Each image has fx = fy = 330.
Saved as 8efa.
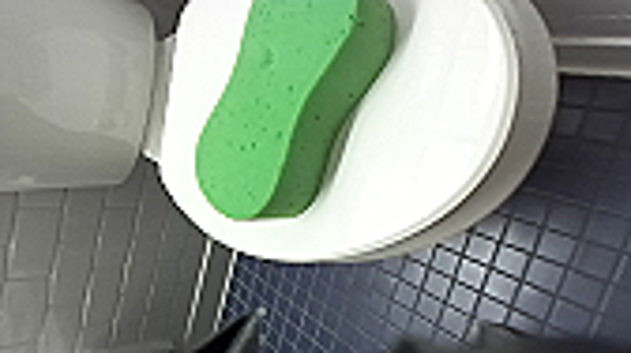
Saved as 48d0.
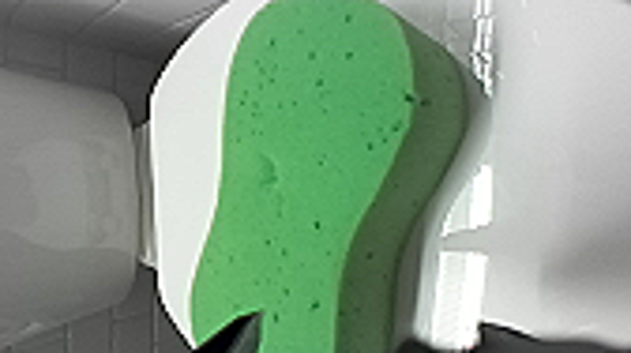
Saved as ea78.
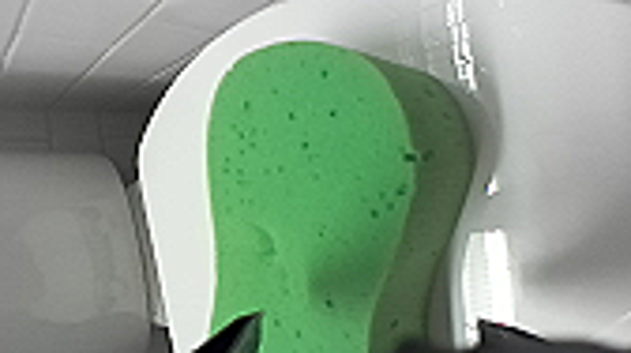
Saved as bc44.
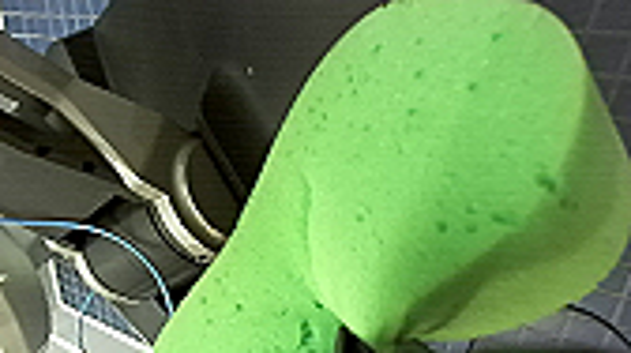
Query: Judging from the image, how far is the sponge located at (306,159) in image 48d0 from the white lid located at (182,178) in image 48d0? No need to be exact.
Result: roughly 239 mm
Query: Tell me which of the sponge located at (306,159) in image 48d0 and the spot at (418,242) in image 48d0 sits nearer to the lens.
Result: the sponge located at (306,159) in image 48d0
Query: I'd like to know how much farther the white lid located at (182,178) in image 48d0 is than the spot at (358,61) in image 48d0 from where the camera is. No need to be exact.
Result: roughly 218 mm
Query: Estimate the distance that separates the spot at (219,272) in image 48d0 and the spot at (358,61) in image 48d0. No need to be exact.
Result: roughly 141 mm
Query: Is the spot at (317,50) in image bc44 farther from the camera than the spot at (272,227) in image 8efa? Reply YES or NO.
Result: NO
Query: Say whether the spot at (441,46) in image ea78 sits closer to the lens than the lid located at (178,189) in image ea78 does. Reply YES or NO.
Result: YES
